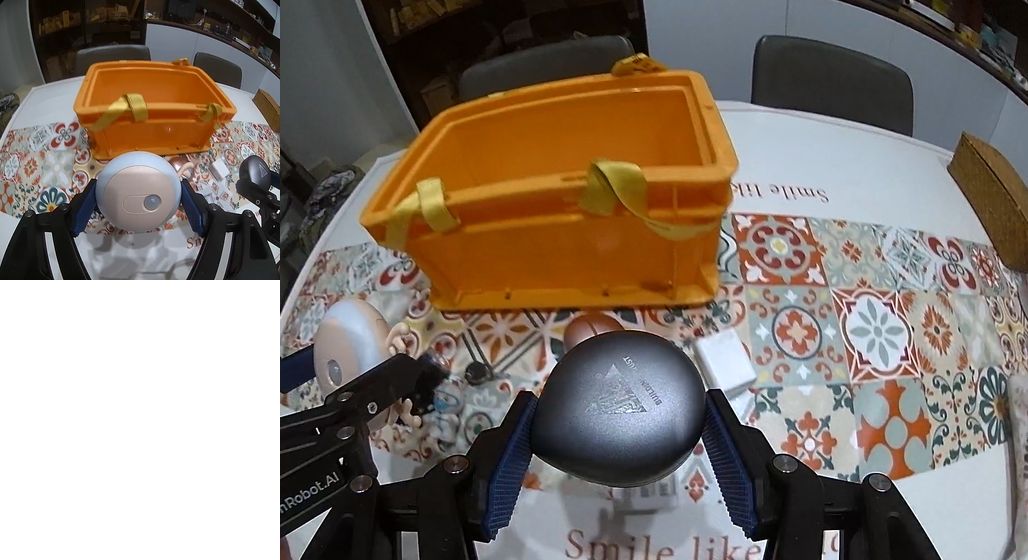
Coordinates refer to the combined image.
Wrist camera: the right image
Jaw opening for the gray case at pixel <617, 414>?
Roughly 52 mm
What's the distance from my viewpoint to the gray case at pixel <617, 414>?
Roughly 98 mm
